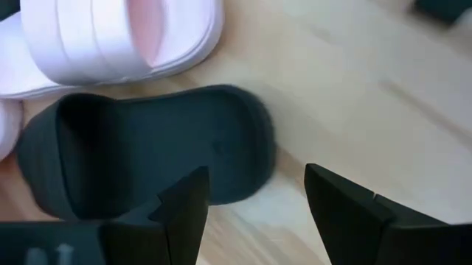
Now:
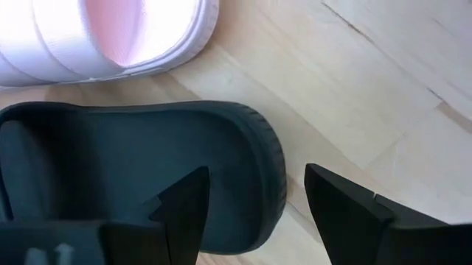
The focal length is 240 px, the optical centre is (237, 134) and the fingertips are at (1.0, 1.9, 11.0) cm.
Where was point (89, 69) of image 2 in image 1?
[127, 67]
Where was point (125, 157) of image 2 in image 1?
[149, 138]
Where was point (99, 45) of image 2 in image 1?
[136, 47]
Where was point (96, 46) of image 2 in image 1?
[134, 47]
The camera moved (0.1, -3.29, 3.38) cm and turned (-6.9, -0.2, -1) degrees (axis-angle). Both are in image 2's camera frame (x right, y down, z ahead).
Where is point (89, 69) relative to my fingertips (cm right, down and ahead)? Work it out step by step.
Same point in image 1: (127, 67)
Lens distortion: small
Without the rotation = (127, 67) rotated by (6.9, 0.2, 1) degrees = (125, 33)
Shift in x = 125 − 89 = 36 px
Pixels from centre = 125 − 237 = -112 px
Depth = (focal length × move right − pixels from centre × move ahead) ÷ shift = (240 × 0.1 − (-112) × 3.38) ÷ 36 = (24 − (-378.56)) ÷ 36 = 402.56 ÷ 36 = 11.2 cm
Right of the camera = (x − centre x) × depth ÷ focal length = (89 − 237) × 11.2 ÷ 240 = -6.9 cm
Down from the camera = (y − centre y) × depth ÷ focal length = (69 − 134) × 11.2 ÷ 240 = -3.0 cm
From the fingertips = (right, down, depth) − fingertips = (-6.9, -3.0, 11.2) − (1.0, 1.9, 11.0) = (-7.9, -4.9, 0.2) cm
Between the fingers? no
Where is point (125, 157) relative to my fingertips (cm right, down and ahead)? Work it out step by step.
Same point in image 1: (149, 138)
Lens distortion: small
Without the rotation = (149, 138) rotated by (6.9, 0.2, 1) degrees = (150, 107)
Shift in y = 107 − 157 = -50 px
Pixels from centre = 107 − 134 = -27 px
Depth = (focal length × move down − pixels from centre × move ahead) ÷ shift = (240 × (-3.29) − (-27) × 3.38) ÷ (-50) = (-789.6 − (-91.26)) ÷ (-50) = -698.34 ÷ (-50) = 14.0 cm
Right of the camera = (x − centre x) × depth ÷ focal length = (125 − 237) × 14.0 ÷ 240 = -6.5 cm
Down from the camera = (y − centre y) × depth ÷ focal length = (157 − 134) × 14.0 ÷ 240 = 1.3 cm
From the fingertips = (right, down, depth) − fingertips = (-6.5, 1.3, 14.0) − (1.0, 1.9, 11.0) = (-7.5, -0.6, 3.0) cm
Between the fingers? no
